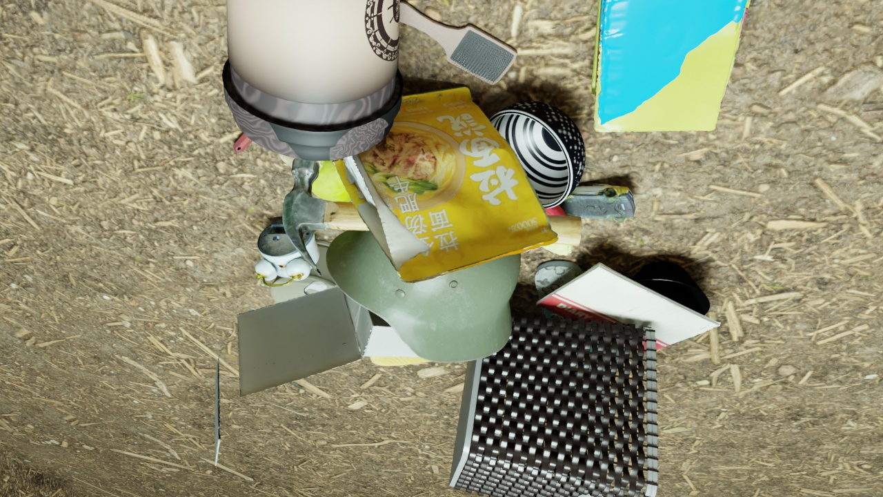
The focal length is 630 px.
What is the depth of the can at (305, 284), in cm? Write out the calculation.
Edges: (272, 298), (329, 243)
Physical span ≈ 12.6 cm
Apparent span = √((329 - 272)² + (298 - 243)²) = 79 px
Depth = focal length × physical span / apparent span = 630 × 12.6 / 79 = 100.5 cm
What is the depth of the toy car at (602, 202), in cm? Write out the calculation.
Edges: (560, 205), (635, 210)
Physical span ≈ 9.4 cm
Apparent span = √((635 - 560)² + (210 - 205)²) = 75 px
Depth = focal length × physical span / apparent span = 630 × 9.4 / 75 = 79.0 cm
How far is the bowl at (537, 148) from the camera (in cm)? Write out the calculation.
Edges: (508, 106), (565, 199)
Physical span ≈ 12.1 cm
Apparent span = √((565 - 508)² + (199 - 106)²) = 109 px
Depth = focal length × physical span / apparent span = 630 × 12.1 / 109 = 69.9 cm
